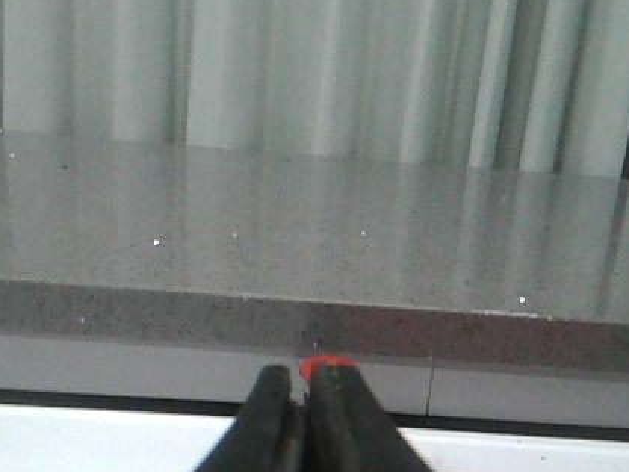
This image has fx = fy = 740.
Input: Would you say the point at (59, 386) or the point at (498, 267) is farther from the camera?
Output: The point at (498, 267)
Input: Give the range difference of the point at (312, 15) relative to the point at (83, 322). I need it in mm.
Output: Approx. 582 mm
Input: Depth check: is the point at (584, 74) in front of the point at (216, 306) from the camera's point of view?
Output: No
